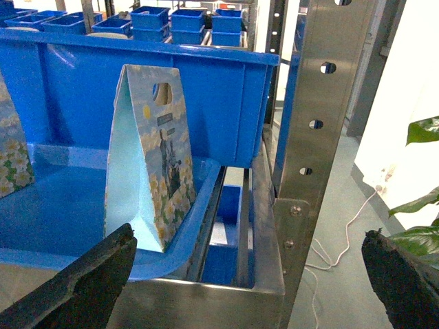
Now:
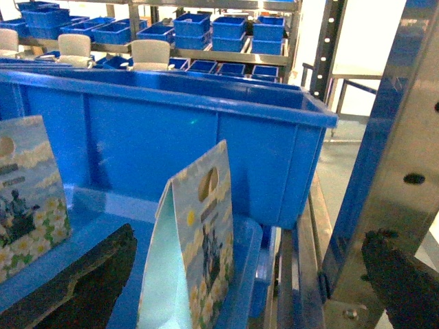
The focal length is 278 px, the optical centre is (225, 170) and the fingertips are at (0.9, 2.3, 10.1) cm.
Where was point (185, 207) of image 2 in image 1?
[141, 99]
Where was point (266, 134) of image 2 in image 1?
[218, 75]
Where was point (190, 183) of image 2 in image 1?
[144, 79]
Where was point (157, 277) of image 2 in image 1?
[120, 169]
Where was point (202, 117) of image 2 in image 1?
[159, 63]
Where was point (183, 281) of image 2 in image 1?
[142, 164]
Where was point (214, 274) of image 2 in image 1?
[174, 186]
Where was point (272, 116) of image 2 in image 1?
[223, 57]
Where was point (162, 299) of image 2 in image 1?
[127, 195]
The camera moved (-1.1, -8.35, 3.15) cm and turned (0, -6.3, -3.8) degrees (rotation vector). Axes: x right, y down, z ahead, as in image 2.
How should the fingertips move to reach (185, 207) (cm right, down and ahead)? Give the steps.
Same point in image 1: (141, 99)
Lens distortion: small
With the camera's turn undone = (141, 99) rotated by (0, 6.3, 3.8) degrees = (178, 97)
Disparity in y = 97 − 207 = -110 px
Pixels from centre = 97 − 170 = -73 px
Depth = (focal length × move down − pixels from centre × move ahead) / disparity = (278 × (-8.35) − (-73) × 3.15) / (-110) = (-2321.3 − (-229.95)) / (-110) = -2091.35 / (-110) = 19.0 cm
Right of the camera = (x − centre x) × depth / focal length = (185 − 225) × 19.0 / 278 = -2.7 cm
Down from the camera = (y − centre y) × depth / focal length = (207 − 170) × 19.0 / 278 = 2.5 cm
Offset = (right, down, depth) − fingertips = (-2.7, 2.5, 19.0) − (0.9, 2.3, 10.1) = (-3.6, 0.2, 8.9) cm
Between the fingers? no
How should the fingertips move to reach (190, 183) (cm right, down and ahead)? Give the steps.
Same point in image 1: (144, 79)
Lens distortion: small
With the camera's turn undone = (144, 79) rotated by (0, 6.3, 3.8) degrees = (182, 77)
Disparity in y = 77 − 183 = -106 px
Pixels from centre = 77 − 170 = -93 px
Depth = (focal length × move down − pixels from centre × move ahead) / disparity = (278 × (-8.35) − (-93) × 3.15) / (-106) = (-2321.3 − (-292.95)) / (-106) = -2028.35 / (-106) = 19.1 cm
Right of the camera = (x − centre x) × depth / focal length = (190 − 225) × 19.1 / 278 = -2.4 cm
Down from the camera = (y − centre y) × depth / focal length = (183 − 170) × 19.1 / 278 = 0.9 cm
Offset = (right, down, depth) − fingertips = (-2.4, 0.9, 19.1) − (0.9, 2.3, 10.1) = (-3.3, -1.4, 9.0) cm
Between the fingers? no
